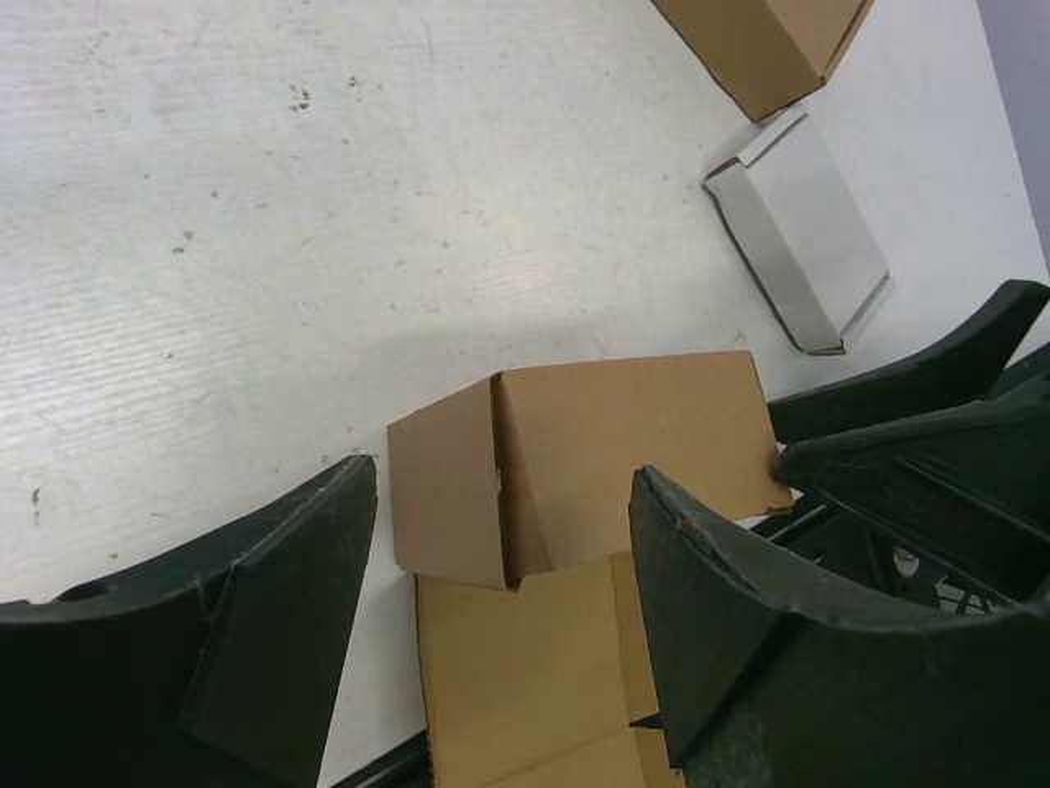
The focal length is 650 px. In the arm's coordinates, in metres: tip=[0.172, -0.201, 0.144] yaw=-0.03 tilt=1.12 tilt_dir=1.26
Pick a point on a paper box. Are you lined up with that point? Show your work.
Paper box: pixel (512, 471)
Going straight down, the gripper lands at: (350, 484)
Error right in the image ≈ 0.019 m
Error up in the image ≈ 0.003 m
Image right, in the arm's axes = (cos(yaw), sin(yaw)) = (cos(-0.03), sin(-0.03)) = (1.000, -0.030)
Image up, in the arm's axes = (-sin(yaw), cos(yaw)) = (0.030, 1.000)
Move = error right × image right + error up × image up = 0.019 × (1.000, -0.030) + 0.003 × (0.030, 1.000) = (0.019, 0.002) m
Goal = tip + move = (0.172, -0.201) + (0.019, 0.002) = (0.191, -0.199) m
Distance to move = √(0.019² + 0.002²) = 0.019 m
Lined up (within 0.02 m)? 0.019 < 0.02, so yes
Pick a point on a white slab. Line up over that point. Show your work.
White slab: pixel (479, 204)
Going straight down, the gripper lands at: (350, 484)
Error right in the image ≈ 0.052 m
Error up in the image ≈ 0.133 m
Image right, in the arm's axes = (cos(yaw), sin(yaw)) = (cos(-0.03), sin(-0.03)) = (1.000, -0.030)
Image up, in the arm's axes = (-sin(yaw), cos(yaw)) = (0.030, 1.000)
Move = error right × image right + error up × image up = 0.052 × (1.000, -0.030) + 0.133 × (0.030, 1.000) = (0.056, 0.131) m
Goal = tip + move = (0.172, -0.201) + (0.056, 0.131) = (0.228, -0.070) m
Distance to move = √(0.056² + 0.131²) = 0.142 m
Lined up before the move (within 0.02 m)? 0.142 ≥ 0.02, so no
